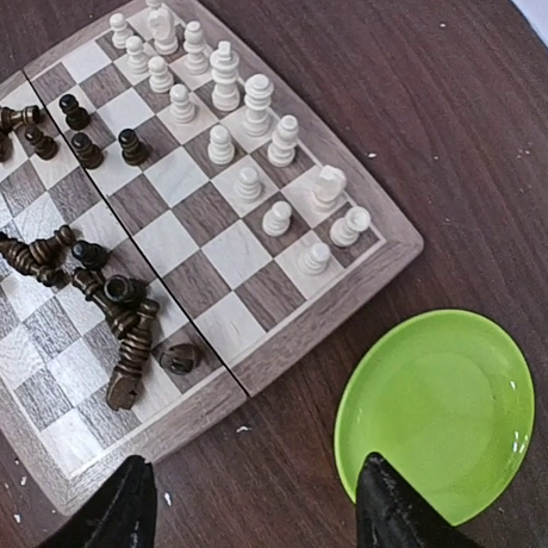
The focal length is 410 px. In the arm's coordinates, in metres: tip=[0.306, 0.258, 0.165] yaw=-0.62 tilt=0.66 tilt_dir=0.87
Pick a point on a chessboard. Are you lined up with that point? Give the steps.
Chessboard: at (36, 348)
Spot straight below the gripper: (240, 408)
Error right in the picture ~ -0.123 m
Error up in the picture ~ 0.034 m
Picture right, in the arm's axes = (cos(yaw), sin(yaw)) = (cos(-0.62), sin(-0.62)) = (0.814, -0.581)
Picture up, in the arm's axes = (-sin(yaw), cos(yaw)) = (0.581, 0.814)
Move = error right * picture right + error up * picture up = -0.123 * (0.814, -0.581) + 0.034 * (0.581, 0.814) = (-0.080, 0.099) m
Goal = tip + move = (0.306, 0.258) + (-0.080, 0.099) = (0.226, 0.357) m
Length of the move = sqrt((-0.080)**2 + 0.099**2) = 0.127 m
Lined up (within 0.02 m)? 0.127 >= 0.02, so no
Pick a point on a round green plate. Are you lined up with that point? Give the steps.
Round green plate: at (438, 398)
Spot straight below the gripper: (240, 408)
Error right in the picture ~ 0.131 m
Error up in the picture ~ -0.003 m
Picture right, in the arm's axes = (cos(yaw), sin(yaw)) = (cos(-0.62), sin(-0.62)) = (0.814, -0.581)
Picture up, in the arm's axes = (-sin(yaw), cos(yaw)) = (0.581, 0.814)
Move = error right * picture right + error up * picture up = 0.131 * (0.814, -0.581) + (-0.003) * (0.581, 0.814) = (0.105, -0.079) m
Goal = tip + move = (0.306, 0.258) + (0.105, -0.079) = (0.411, 0.179) m
Length of the move = sqrt(0.105**2 + (-0.079)**2) = 0.131 m
Lined up (within 0.02 m)? 0.131 >= 0.02, so no
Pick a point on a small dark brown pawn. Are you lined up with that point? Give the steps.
Small dark brown pawn: at (135, 149)
Spot straight below the gripper: (240, 408)
Error right in the picture ~ -0.062 m
Error up in the picture ~ 0.152 m
Picture right, in the arm's axes = (cos(yaw), sin(yaw)) = (cos(-0.62), sin(-0.62)) = (0.814, -0.581)
Picture up, in the arm's axes = (-sin(yaw), cos(yaw)) = (0.581, 0.814)
Move = error right * picture right + error up * picture up = -0.062 * (0.814, -0.581) + 0.152 * (0.581, 0.814) = (0.038, 0.160) m
Goal = tip + move = (0.306, 0.258) + (0.038, 0.160) = (0.344, 0.418) m
Length of the move = sqrt(0.038**2 + 0.160**2) = 0.164 m
Lined up (within 0.02 m)? 0.164 >= 0.02, so no
